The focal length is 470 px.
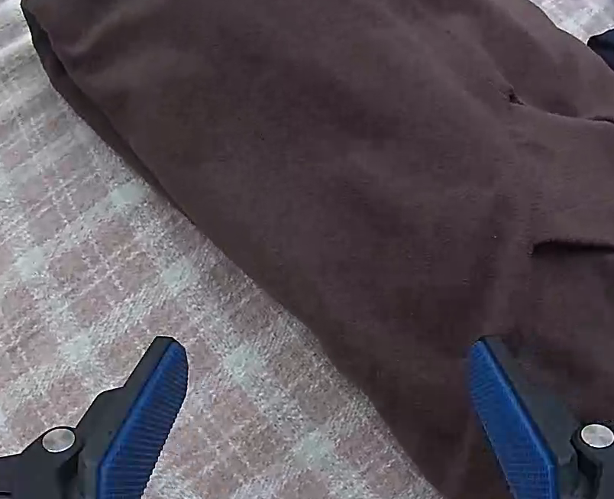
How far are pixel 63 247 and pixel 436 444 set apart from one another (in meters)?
0.14

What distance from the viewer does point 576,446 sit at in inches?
2.63

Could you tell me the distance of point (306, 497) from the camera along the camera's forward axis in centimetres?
12.9

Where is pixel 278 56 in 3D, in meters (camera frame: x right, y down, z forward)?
(-0.010, -0.064, 0.148)

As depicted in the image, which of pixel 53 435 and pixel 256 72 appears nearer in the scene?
pixel 53 435

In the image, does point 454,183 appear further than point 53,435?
Yes

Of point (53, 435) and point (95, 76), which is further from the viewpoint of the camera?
point (95, 76)

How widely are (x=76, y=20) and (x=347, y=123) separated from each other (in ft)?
0.39

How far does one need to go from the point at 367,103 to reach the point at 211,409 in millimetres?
107

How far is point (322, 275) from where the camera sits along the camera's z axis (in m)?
0.14

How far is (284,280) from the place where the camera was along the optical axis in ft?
0.47

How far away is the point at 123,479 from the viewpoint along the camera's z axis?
0.246 ft

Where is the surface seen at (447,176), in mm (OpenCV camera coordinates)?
(44, -22, 141)

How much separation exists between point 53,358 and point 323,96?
0.405ft

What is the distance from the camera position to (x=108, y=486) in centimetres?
6.9

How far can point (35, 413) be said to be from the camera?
12.7 centimetres

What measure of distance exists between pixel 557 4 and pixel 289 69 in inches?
8.04

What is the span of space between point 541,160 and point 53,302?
0.17m

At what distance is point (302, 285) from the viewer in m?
0.14

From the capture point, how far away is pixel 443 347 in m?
0.14

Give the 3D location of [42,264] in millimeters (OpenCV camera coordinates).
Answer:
(-91, 7, 143)
